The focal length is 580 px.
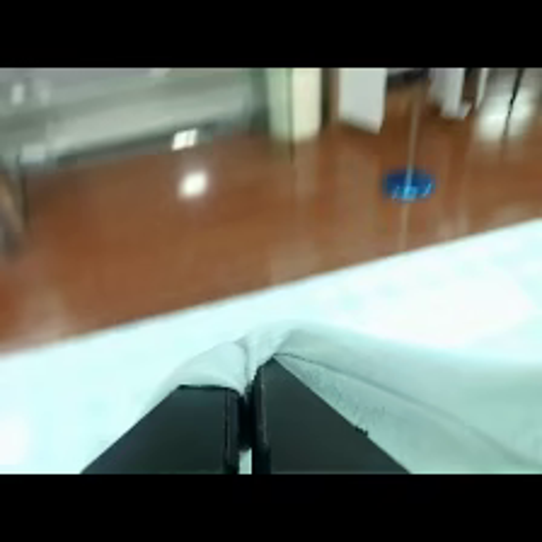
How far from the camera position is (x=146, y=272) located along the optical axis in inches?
76.06

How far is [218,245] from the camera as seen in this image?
6.591 ft

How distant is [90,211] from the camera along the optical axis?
2.237 m

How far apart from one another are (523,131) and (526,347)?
1.904 m

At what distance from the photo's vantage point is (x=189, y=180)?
2.363m

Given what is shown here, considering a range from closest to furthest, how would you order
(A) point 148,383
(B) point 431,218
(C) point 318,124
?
(A) point 148,383
(B) point 431,218
(C) point 318,124

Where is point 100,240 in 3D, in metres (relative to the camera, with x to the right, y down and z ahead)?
(-0.546, -0.143, 2.089)

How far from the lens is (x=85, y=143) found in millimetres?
2409

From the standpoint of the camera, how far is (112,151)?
246.7 centimetres

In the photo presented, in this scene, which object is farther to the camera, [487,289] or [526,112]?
[526,112]

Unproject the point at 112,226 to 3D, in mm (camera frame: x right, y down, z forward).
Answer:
(-518, -201, 2151)

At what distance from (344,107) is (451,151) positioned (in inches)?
18.89

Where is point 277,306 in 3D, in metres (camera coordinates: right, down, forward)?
(0.043, 0.045, 1.023)

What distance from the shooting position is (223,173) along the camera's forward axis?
2386 mm

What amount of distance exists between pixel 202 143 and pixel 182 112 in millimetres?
192

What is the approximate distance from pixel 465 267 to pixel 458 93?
1816mm

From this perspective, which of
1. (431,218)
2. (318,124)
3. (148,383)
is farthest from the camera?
(318,124)

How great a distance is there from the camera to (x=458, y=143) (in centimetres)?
244.7

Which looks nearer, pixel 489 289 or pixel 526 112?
pixel 489 289

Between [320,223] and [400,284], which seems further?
[320,223]

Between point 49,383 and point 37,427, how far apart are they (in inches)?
3.25

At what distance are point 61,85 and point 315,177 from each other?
1044mm

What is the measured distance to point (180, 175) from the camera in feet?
7.881
